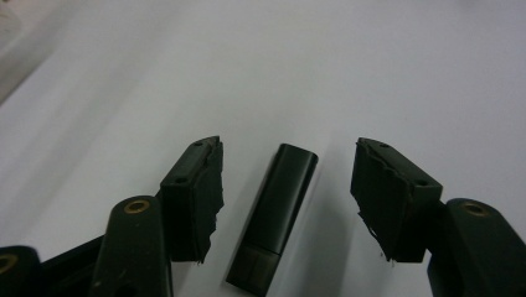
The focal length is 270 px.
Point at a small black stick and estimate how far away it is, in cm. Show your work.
Location: (273, 219)
Opposite edges: (252, 212), (292, 227)
Apparent span = √((292 - 252)² + (227 - 212)²) = 43 px
Physical span ≈ 1.7 cm
Depth = focal length · physical span / apparent span = 270 · 1.7 / 43 = 10.7 cm
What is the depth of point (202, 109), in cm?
14.2
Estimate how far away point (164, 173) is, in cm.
12.7
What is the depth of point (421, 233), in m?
0.071
